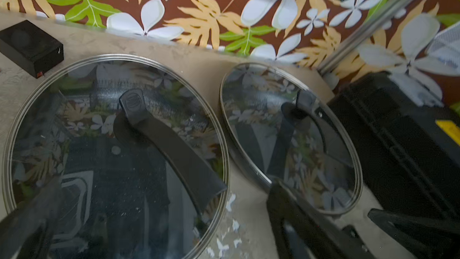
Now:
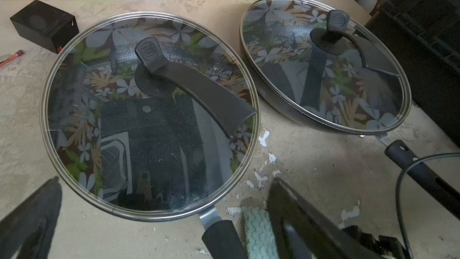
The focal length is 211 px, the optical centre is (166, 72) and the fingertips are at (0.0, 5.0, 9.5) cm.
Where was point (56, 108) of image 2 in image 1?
[21, 137]
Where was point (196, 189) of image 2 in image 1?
[158, 258]
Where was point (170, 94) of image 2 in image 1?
[145, 148]
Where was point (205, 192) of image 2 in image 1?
out of view
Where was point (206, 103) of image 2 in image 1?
[180, 171]
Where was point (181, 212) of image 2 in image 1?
out of view
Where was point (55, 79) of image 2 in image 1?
[30, 109]
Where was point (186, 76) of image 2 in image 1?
[165, 139]
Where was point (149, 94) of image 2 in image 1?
[124, 142]
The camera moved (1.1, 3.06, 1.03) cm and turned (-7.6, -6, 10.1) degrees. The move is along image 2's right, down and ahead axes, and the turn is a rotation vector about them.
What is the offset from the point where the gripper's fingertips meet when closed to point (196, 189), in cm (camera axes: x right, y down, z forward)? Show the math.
Match in image 1: (158, 258)
Lens distortion: small, but non-square pixels can throw off triangulation
Depth by eye ~ 24.9 cm
Right of the camera ~ 3.5 cm
Down from the camera ~ 12.9 cm
Offset = (right, down, depth) - fingertips = (3.5, 12.9, 24.9) - (0.0, 5.0, 9.5) = (3.5, 7.9, 15.4) cm
Would closing now pinch that exact spot? no
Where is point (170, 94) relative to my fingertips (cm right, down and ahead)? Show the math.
Match in image 1: (145, 148)
Lens distortion: small, but non-square pixels can throw off triangulation
Depth by eye ~ 27.9 cm
Right of the camera ~ 0.5 cm
Down from the camera ~ 2.7 cm
Offset = (right, down, depth) - fingertips = (0.5, 2.7, 27.9) - (0.0, 5.0, 9.5) = (0.5, -2.3, 18.4) cm
Would closing now pinch that exact spot? no
